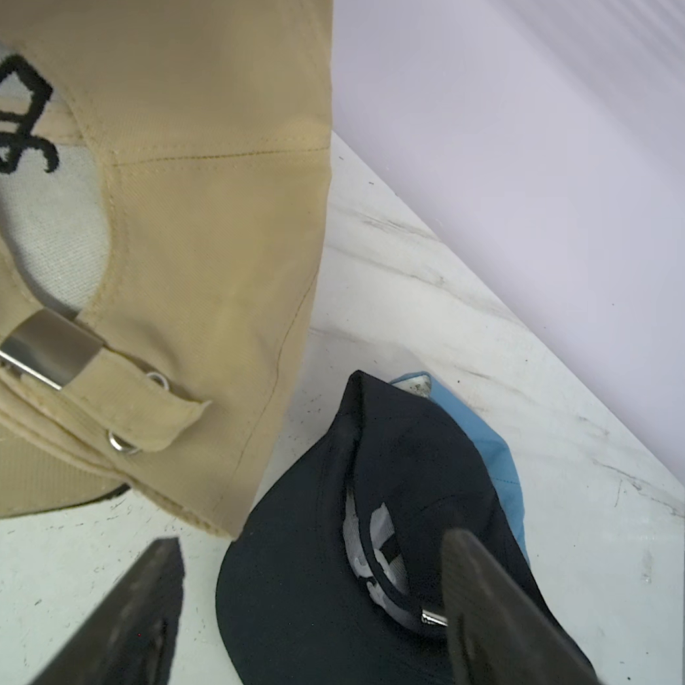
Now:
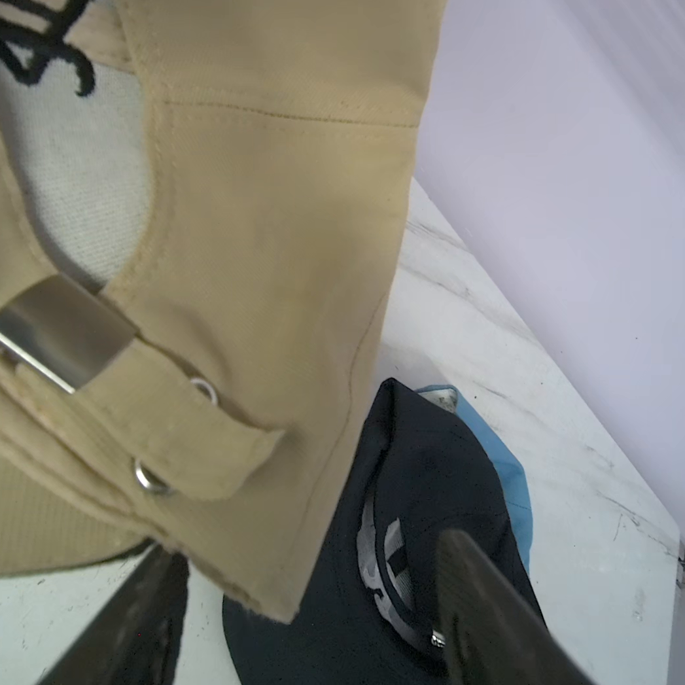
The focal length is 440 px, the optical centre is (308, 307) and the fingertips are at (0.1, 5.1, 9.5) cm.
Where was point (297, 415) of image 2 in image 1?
[230, 390]
